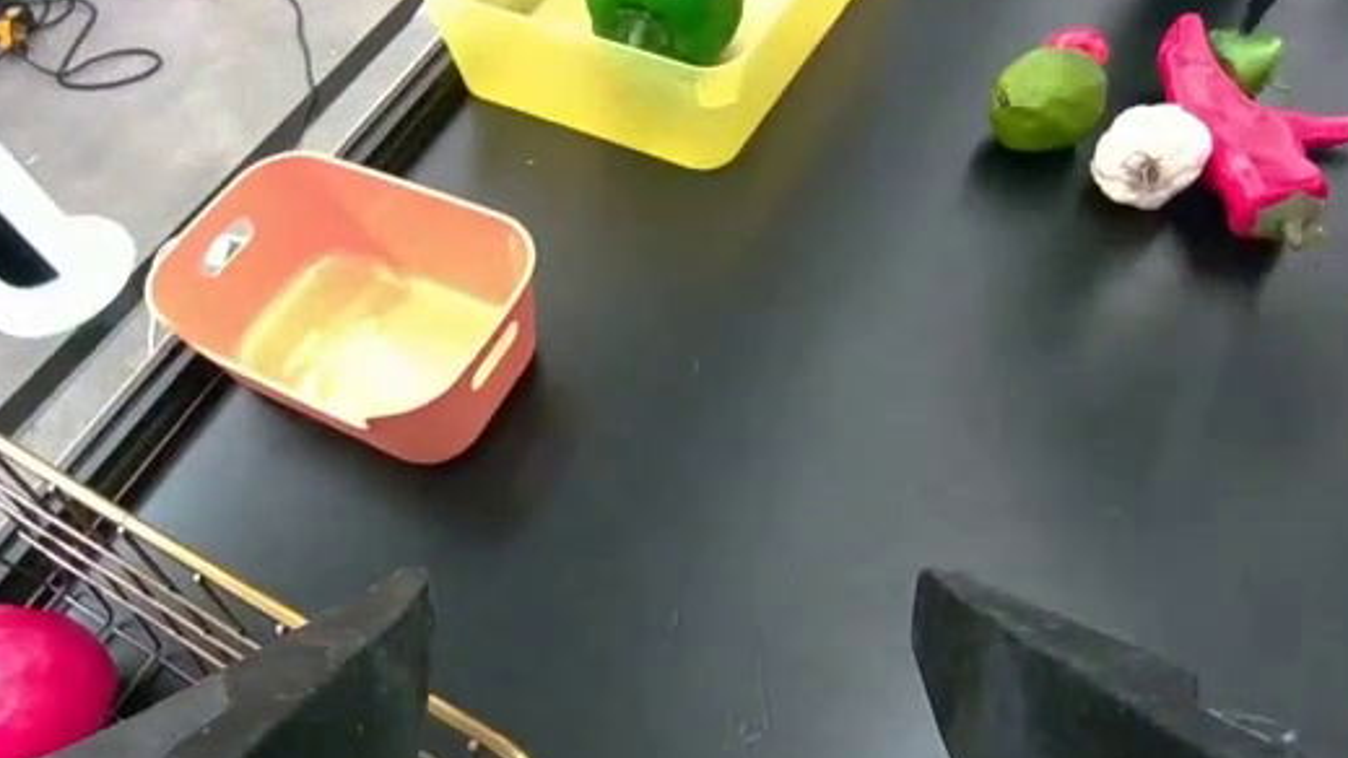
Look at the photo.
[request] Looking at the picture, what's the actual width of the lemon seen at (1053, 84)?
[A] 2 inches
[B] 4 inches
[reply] [A]
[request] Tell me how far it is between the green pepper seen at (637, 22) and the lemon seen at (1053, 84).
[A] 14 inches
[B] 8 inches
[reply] [B]
